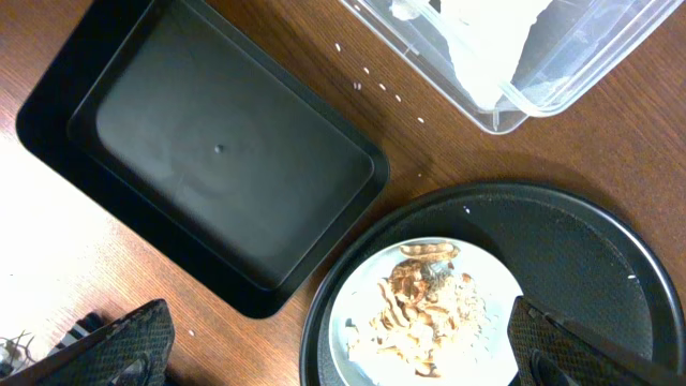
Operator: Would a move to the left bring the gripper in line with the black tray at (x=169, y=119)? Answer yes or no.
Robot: yes
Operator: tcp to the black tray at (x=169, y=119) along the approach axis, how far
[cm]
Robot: 24.9 cm
